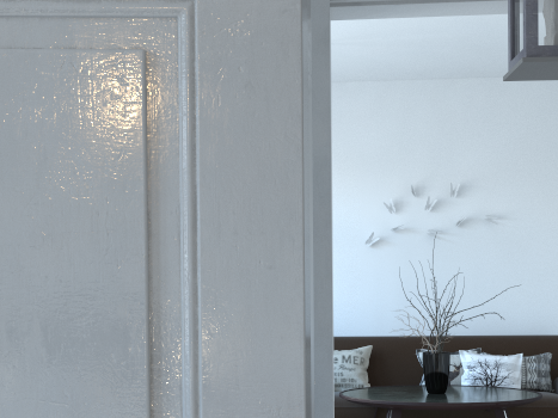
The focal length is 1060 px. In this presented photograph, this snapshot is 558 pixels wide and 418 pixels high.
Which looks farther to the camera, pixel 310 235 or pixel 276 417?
pixel 310 235

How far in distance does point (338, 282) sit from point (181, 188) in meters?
7.10

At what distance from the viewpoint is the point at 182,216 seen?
123 centimetres

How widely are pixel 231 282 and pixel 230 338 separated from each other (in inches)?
2.6

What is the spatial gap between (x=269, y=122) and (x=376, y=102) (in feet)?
23.7

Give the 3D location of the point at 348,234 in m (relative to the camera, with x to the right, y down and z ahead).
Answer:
(0.54, 0.20, 8.32)

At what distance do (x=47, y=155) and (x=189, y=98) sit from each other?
176mm

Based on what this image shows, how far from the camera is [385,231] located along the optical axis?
27.2 feet

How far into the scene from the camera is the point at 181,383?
1.22 meters

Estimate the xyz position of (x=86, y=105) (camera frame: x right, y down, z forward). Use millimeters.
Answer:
(-221, -118, 1225)

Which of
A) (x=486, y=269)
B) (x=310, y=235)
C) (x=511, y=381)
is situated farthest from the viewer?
(x=486, y=269)

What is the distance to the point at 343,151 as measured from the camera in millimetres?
8371

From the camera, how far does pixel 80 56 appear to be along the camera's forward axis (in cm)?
123

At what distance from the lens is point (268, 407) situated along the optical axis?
122 cm

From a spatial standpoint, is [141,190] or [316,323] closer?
[141,190]

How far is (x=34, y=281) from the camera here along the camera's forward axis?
1202 millimetres

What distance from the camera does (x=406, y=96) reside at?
27.5 ft

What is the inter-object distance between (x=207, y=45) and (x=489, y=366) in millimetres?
6689

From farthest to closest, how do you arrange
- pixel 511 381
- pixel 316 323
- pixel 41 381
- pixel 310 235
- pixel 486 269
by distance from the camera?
pixel 486 269 → pixel 511 381 → pixel 316 323 → pixel 310 235 → pixel 41 381

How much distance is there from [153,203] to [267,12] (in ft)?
0.84

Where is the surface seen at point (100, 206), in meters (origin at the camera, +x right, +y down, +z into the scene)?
(-0.20, 0.00, 1.22)

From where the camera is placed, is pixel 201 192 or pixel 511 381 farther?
pixel 511 381

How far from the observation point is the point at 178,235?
1.23 m
